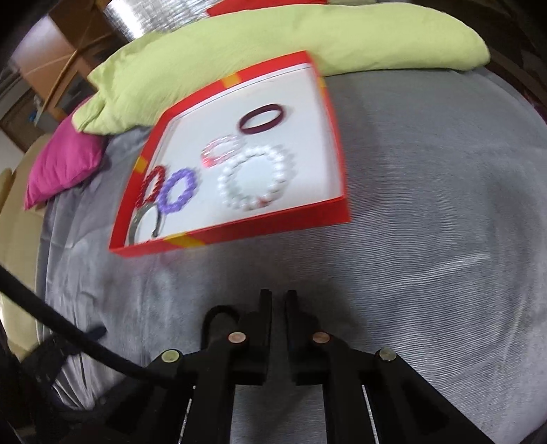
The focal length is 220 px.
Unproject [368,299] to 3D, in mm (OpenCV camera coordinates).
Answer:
(56, 45, 112)

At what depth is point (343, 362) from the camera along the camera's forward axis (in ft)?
0.195

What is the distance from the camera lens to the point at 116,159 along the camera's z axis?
44.0 cm

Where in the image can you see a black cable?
[62, 332]

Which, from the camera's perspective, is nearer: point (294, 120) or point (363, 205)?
point (363, 205)

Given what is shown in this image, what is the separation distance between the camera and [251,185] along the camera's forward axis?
0.181 meters

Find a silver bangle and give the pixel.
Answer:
(146,222)

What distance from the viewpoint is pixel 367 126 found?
0.586 feet

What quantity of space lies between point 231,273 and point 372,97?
0.788 feet

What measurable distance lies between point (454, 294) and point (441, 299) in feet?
0.034

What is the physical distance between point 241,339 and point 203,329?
0.270ft

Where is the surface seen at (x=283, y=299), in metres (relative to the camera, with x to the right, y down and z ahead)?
(0.006, 0.049, 0.130)

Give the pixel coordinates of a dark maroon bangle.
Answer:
(260,121)

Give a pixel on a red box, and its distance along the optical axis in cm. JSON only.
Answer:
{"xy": [272, 224], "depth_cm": 14.2}

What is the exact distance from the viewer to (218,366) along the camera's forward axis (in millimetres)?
59

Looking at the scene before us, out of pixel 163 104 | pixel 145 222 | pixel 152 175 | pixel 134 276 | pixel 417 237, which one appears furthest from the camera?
pixel 163 104

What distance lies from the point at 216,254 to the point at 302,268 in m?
0.072

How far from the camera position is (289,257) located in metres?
0.144

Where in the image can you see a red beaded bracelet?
(154, 184)

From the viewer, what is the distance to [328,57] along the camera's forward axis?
0.230m

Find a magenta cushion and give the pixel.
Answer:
(65, 161)

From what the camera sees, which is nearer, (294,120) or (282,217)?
(282,217)

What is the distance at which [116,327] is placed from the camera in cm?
17.4
